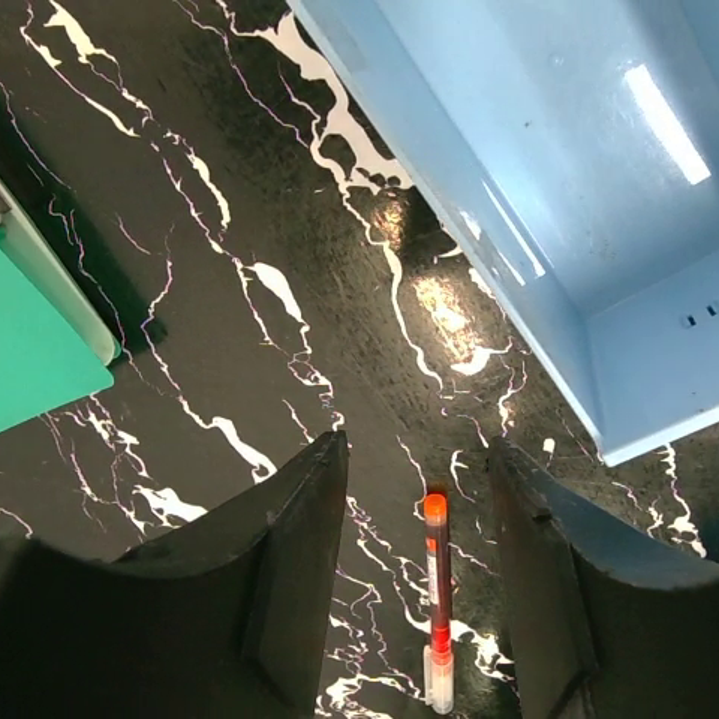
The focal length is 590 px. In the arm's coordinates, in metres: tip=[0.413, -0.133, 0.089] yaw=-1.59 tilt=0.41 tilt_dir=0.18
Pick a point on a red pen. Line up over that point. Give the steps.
Red pen: at (439, 652)
Where the gripper would land: (439, 326)
Gap right in the picture ≈ 0.004 m
Gap up in the picture ≈ -0.174 m
Picture right, in the arm's axes = (cos(yaw), sin(yaw)) = (cos(-1.59), sin(-1.59)) = (-0.019, -1.000)
Picture up, in the arm's axes = (-sin(yaw), cos(yaw)) = (1.000, -0.019)
Move = gap right * picture right + gap up * picture up = 0.004 * (-0.019, -1.000) + (-0.174) * (1.000, -0.019) = (-0.174, -0.001) m
Goal = tip + move = (0.413, -0.133) + (-0.174, -0.001) = (0.239, -0.134) m
Distance to move = sqrt((-0.174)^2 + (-0.001)^2) = 0.174 m
Lined up before the move (within 0.02 m)? 0.174 >= 0.02, so no
